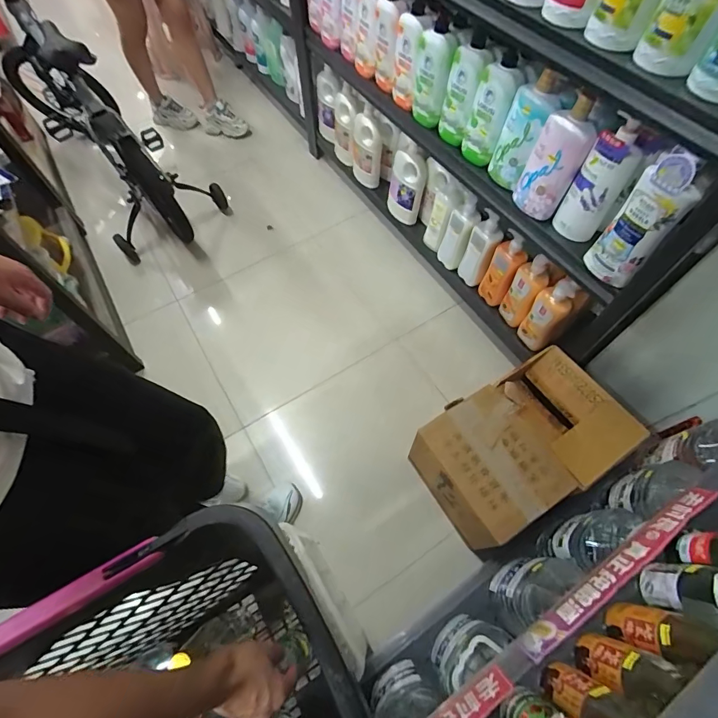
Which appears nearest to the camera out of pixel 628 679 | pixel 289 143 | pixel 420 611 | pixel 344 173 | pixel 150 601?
pixel 628 679

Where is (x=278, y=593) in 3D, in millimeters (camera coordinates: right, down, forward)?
(-158, 460, 770)

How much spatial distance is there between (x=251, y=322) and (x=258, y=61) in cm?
127.0

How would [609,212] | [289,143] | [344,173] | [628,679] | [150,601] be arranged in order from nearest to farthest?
[628,679] < [150,601] < [609,212] < [344,173] < [289,143]

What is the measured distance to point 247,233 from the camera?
5.305ft

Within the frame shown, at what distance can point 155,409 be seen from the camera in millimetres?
666

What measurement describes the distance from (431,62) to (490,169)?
0.290 m

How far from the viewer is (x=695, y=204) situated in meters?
0.643

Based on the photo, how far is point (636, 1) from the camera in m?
0.579

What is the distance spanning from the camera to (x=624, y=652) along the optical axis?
47.3 cm

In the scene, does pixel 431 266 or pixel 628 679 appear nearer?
pixel 628 679

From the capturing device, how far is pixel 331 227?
157.9cm

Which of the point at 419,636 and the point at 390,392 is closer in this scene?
the point at 419,636

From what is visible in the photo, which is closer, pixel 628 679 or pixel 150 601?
pixel 628 679

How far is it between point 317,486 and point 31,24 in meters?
1.800

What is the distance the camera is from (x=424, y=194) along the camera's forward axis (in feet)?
4.246

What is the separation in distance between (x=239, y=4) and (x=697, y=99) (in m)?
1.928

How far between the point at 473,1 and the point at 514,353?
862 mm

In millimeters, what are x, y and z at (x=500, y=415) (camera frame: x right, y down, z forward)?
(348, 138, 964)

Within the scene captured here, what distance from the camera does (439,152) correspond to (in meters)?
1.066

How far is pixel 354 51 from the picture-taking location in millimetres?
1180

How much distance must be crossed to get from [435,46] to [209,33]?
1684 millimetres

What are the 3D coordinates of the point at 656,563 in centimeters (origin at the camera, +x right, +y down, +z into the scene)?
(43.6, 30.1, 57.6)
